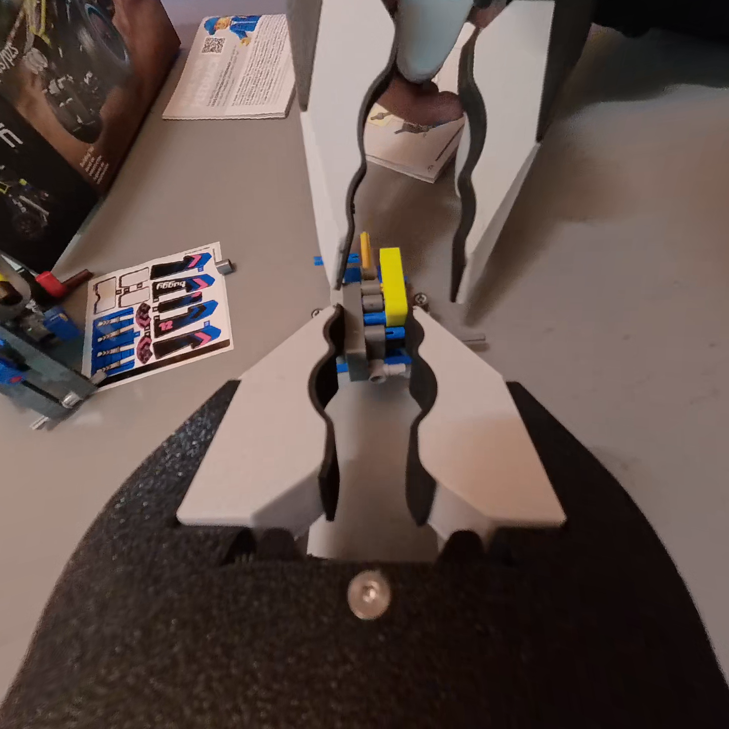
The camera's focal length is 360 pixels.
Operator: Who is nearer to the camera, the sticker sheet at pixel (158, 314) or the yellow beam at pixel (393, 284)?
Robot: yellow beam
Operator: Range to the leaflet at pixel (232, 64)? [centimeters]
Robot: 28.8
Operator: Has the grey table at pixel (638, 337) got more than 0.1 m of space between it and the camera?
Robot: yes
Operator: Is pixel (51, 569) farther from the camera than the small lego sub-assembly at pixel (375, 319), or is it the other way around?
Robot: pixel (51, 569)
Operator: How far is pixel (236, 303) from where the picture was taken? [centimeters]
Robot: 20.6
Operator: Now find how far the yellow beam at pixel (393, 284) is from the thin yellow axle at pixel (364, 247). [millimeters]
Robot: 47
